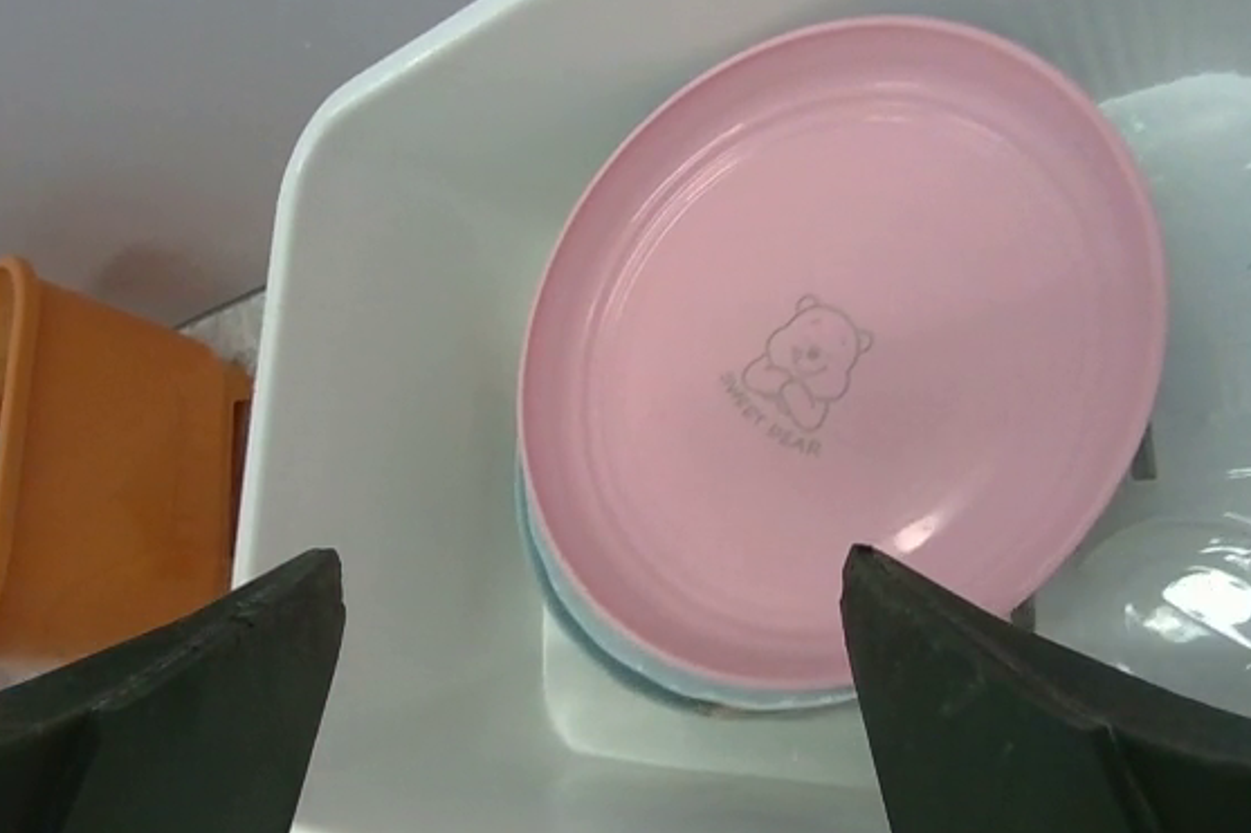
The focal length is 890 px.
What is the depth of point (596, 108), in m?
0.327
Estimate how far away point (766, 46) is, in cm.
27.3
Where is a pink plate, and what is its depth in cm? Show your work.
Pixel: (852, 301)
Endpoints: (530, 486), (1150, 210)
Span in the image = sqrt((1150 - 530)^2 + (486 - 210)^2) = 679 px
Real span: about 19.5 cm
Distance = focal length * real span / span in the image = 890 * 19.5 / 679 = 25.6 cm
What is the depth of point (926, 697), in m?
0.110
